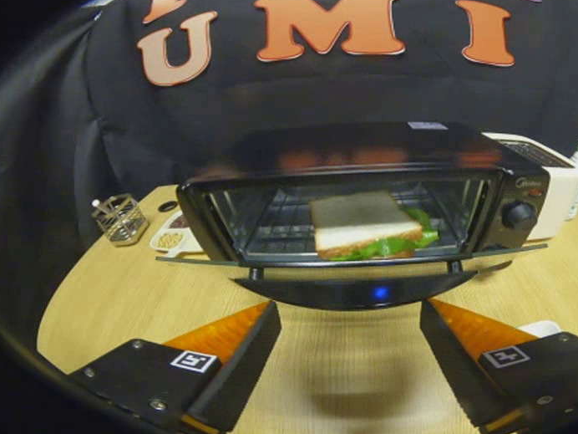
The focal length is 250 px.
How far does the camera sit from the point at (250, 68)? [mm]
Estimated at 643 millimetres.
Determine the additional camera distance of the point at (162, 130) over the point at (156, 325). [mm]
Around 614 millimetres, I think.
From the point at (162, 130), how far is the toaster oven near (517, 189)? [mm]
1077 millimetres or so.
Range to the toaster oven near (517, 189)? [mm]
That's 129 millimetres.
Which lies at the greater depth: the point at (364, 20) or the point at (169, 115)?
The more distant is the point at (169, 115).
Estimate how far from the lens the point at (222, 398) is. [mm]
The depth is 65 millimetres.
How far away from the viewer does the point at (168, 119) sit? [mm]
That's 824 millimetres.
